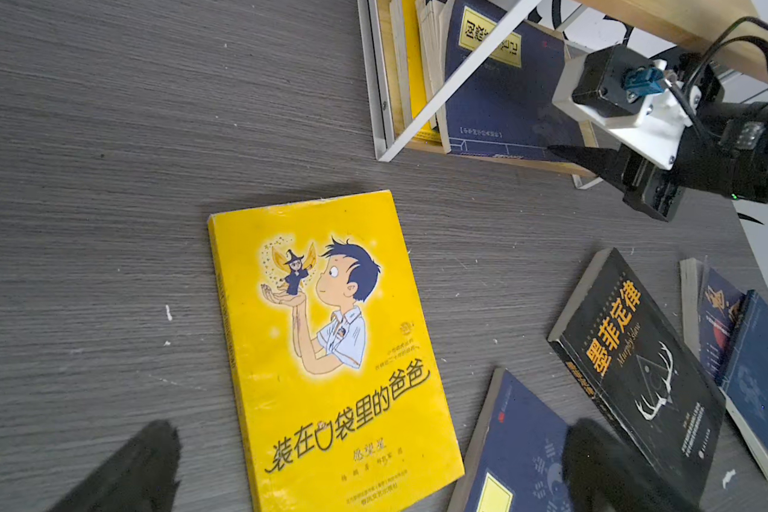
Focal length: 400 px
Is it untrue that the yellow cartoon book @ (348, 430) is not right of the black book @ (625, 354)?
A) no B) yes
A
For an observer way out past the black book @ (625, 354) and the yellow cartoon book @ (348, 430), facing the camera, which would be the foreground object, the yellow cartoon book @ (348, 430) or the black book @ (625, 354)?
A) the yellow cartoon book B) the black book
B
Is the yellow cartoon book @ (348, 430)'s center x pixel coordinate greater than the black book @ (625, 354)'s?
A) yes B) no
B
